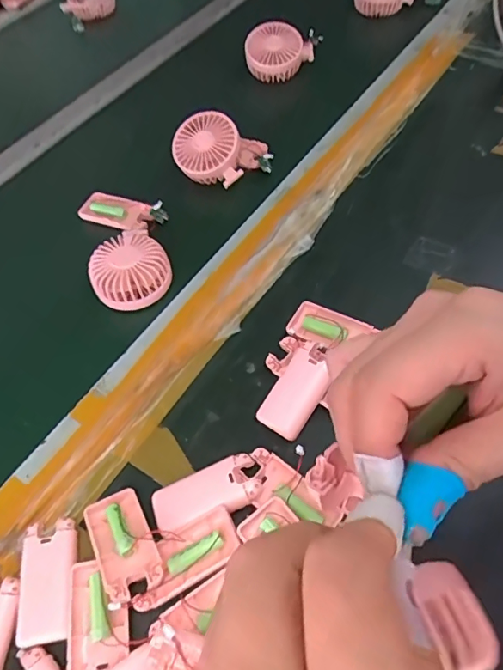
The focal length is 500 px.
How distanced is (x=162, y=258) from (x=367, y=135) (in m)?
0.339

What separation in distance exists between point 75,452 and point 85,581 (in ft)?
0.376

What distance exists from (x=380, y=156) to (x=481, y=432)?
1.937 ft

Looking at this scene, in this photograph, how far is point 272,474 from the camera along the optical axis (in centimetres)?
44.7

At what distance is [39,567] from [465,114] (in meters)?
0.728

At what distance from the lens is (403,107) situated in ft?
2.371

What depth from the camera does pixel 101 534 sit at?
0.420 metres

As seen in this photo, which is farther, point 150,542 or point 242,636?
point 150,542

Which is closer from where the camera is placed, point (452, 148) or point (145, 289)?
point (145, 289)

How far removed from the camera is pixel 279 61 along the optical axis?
2.429 ft

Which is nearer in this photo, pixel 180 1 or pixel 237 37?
pixel 237 37

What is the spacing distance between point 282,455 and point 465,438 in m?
0.304

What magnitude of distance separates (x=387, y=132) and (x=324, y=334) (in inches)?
13.88

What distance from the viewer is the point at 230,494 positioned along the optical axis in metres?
0.423

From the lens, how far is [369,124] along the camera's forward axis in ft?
2.235

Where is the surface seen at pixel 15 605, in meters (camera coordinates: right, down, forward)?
(-0.189, 0.217, 0.403)

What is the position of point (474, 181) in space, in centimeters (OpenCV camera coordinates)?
(28.8, -19.8, 64.6)

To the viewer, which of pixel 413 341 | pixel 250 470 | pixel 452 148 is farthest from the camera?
pixel 452 148

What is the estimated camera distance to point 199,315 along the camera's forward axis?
1.794 feet

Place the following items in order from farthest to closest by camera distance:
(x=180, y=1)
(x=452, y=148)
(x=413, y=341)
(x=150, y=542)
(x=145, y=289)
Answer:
(x=180, y=1)
(x=452, y=148)
(x=145, y=289)
(x=150, y=542)
(x=413, y=341)

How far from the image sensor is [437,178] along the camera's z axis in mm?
661

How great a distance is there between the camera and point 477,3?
76.7 centimetres

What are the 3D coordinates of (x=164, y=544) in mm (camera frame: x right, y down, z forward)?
(-71, 172, 413)
